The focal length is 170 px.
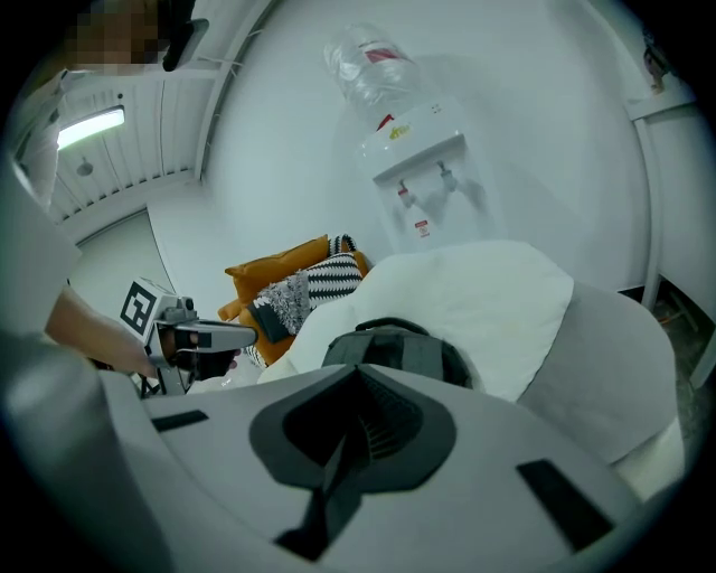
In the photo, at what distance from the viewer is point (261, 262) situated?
620 millimetres

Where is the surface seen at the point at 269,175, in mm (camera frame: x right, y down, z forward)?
(-728, -845, 1123)

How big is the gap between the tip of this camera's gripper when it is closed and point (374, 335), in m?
0.23

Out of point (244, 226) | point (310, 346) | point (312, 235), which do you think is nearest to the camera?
point (310, 346)

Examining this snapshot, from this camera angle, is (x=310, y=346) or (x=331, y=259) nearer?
(x=310, y=346)

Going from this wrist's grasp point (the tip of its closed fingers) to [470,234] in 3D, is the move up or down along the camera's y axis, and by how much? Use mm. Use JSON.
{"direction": "up", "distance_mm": 168}

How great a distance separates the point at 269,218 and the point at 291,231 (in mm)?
335

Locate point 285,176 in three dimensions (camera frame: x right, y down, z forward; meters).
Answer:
(-0.528, -0.744, 1.031)

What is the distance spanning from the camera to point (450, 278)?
0.980 ft

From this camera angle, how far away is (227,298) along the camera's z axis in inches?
87.95

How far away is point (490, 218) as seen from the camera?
0.32 m

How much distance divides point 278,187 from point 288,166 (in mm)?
210

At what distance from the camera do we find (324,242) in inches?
35.54

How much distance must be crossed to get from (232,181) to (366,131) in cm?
180.8

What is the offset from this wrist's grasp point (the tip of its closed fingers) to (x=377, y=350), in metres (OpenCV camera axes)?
(0.042, 0.085, 0.206)

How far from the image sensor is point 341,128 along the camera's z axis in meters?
0.68

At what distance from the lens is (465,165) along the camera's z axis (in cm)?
29.3

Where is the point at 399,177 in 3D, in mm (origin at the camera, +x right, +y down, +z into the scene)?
(102, -263, 383)

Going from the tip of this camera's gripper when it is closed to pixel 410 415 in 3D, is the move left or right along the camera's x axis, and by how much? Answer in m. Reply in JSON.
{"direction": "right", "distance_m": 0.029}

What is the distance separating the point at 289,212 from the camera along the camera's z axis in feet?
3.81

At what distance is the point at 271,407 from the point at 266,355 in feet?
2.02

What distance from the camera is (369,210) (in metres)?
0.82

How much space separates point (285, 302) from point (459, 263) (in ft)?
1.72

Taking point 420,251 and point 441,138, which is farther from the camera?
point 420,251

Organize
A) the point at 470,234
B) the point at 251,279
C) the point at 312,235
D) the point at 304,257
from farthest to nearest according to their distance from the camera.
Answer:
the point at 312,235, the point at 304,257, the point at 251,279, the point at 470,234

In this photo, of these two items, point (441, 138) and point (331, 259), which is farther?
point (331, 259)

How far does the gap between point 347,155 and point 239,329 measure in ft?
2.95
